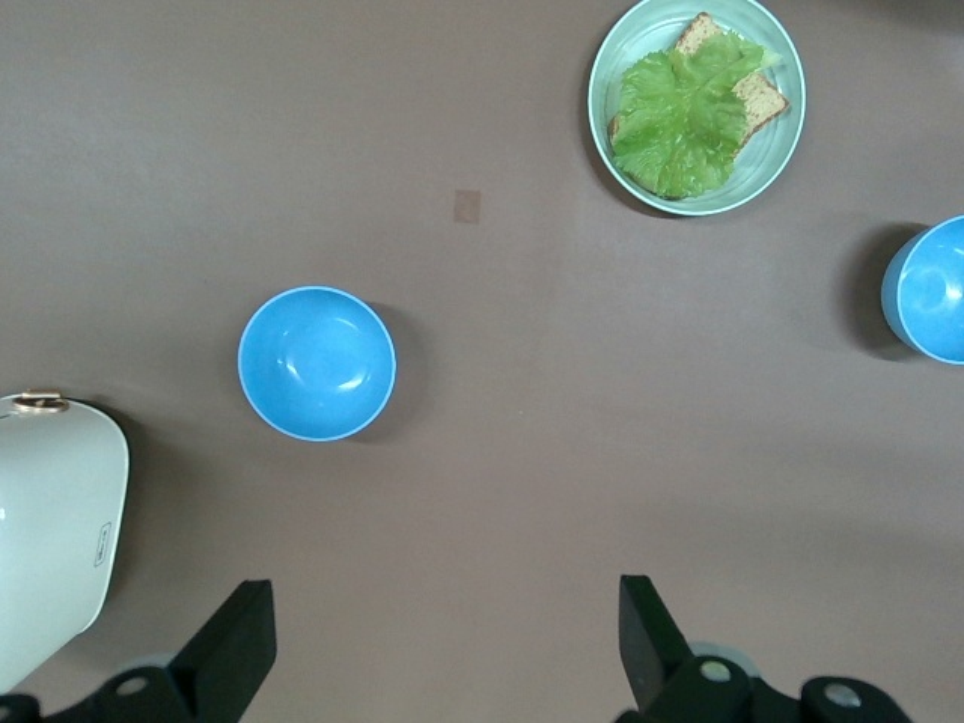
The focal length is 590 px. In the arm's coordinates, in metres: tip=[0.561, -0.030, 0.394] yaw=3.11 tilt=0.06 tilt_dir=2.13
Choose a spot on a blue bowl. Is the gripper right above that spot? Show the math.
Blue bowl: pixel (317, 353)
Spot straight below the gripper: (461, 374)
Error right in the image ≈ -0.136 m
Error up in the image ≈ 0.024 m
Image right, in the arm's axes = (cos(yaw), sin(yaw)) = (cos(3.11), sin(3.11)) = (-1.000, 0.032)
Image up, in the arm's axes = (-sin(yaw), cos(yaw)) = (-0.032, -1.000)
Move = error right × image right + error up × image up = -0.136 × (-1.000, 0.032) + 0.024 × (-0.032, -1.000) = (0.135, -0.028) m
New position = tip + move = (0.561, -0.030) + (0.135, -0.028) = (0.696, -0.058) m
Length of the move = √(0.135² + (-0.028)²) = 0.138 m
Lined up (within 0.02 m)? 0.138 ≥ 0.02, so no
